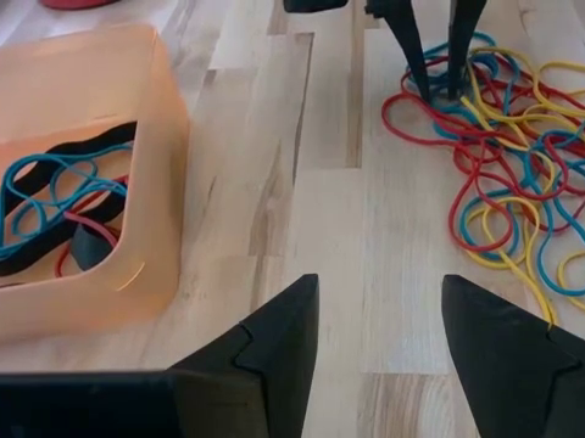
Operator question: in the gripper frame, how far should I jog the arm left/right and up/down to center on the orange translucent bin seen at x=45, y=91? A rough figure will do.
left by 22 cm, up by 5 cm
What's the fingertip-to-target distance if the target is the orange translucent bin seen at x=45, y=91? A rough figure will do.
30 cm
